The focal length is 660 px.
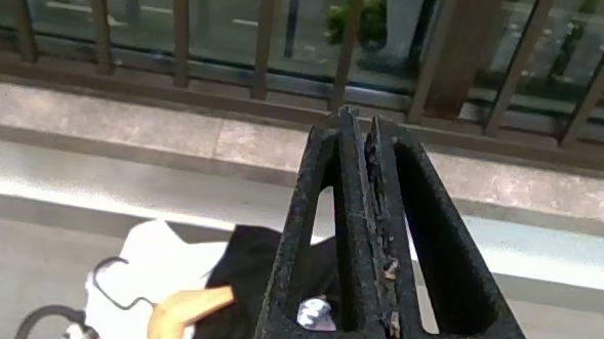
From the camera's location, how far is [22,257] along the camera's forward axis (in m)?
1.205

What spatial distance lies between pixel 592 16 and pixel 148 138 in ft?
2.256

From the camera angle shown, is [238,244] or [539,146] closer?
[238,244]

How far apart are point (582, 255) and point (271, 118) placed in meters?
0.589

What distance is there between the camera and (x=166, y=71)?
1.088m

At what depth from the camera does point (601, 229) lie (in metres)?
1.059

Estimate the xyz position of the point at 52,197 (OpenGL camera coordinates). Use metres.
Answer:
(-0.447, -0.049, -1.203)

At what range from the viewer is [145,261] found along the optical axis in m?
0.826

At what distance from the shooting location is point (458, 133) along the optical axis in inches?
42.21

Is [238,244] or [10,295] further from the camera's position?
[10,295]

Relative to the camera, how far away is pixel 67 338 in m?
0.775

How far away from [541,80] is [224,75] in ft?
1.653

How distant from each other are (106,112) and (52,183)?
0.195 m

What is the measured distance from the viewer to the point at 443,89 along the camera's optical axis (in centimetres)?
104.1

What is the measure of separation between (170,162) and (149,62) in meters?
0.169

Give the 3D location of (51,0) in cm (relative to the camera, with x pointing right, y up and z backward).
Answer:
(-38.7, 26.3, -103.0)

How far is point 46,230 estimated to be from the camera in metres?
1.244

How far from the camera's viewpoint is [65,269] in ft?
3.927

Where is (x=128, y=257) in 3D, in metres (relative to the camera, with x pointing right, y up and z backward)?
(-0.213, -0.108, -0.828)

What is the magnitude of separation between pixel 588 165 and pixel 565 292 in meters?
0.273
